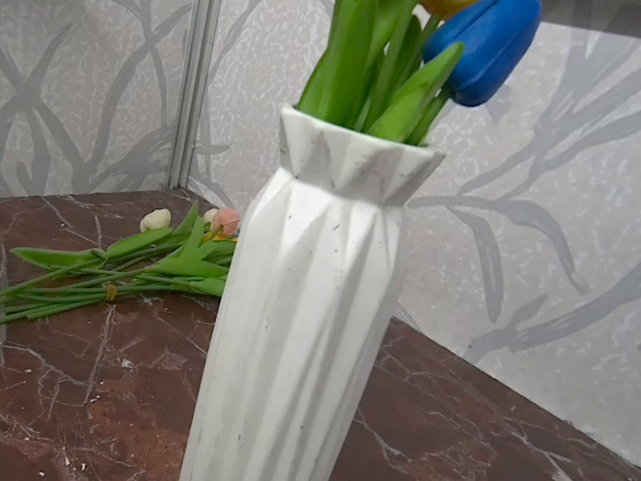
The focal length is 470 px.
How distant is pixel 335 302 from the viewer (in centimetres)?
19.7

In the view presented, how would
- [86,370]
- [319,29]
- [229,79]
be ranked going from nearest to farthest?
[86,370]
[319,29]
[229,79]

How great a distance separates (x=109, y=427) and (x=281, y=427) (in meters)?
0.181

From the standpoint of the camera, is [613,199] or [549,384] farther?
[549,384]

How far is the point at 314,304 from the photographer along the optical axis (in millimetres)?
198

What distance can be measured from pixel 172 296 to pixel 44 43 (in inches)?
16.81

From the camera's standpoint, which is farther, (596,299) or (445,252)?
(445,252)

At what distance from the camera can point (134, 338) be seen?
42.3cm

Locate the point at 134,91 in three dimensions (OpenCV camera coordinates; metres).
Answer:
(-0.325, -0.239, 0.788)

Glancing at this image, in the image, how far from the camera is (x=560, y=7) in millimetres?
565

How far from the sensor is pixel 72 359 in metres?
0.369

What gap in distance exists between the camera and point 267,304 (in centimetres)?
20.2

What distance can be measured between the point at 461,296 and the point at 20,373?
20.23 inches

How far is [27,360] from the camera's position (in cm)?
34.8

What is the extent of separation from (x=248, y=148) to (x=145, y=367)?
1.652 feet

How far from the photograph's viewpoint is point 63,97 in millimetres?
693

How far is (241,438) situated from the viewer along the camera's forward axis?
8.66 inches

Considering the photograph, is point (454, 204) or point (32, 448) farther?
point (454, 204)

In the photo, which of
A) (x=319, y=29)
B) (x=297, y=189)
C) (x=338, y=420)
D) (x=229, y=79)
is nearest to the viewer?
(x=297, y=189)

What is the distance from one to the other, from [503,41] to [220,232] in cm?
45.1

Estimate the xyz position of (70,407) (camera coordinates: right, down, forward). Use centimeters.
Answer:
(-18.8, 11.8, 32.4)

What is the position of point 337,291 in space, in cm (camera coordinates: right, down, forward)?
(0.5, 2.0, 19.5)

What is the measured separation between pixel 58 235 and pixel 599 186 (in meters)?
0.610
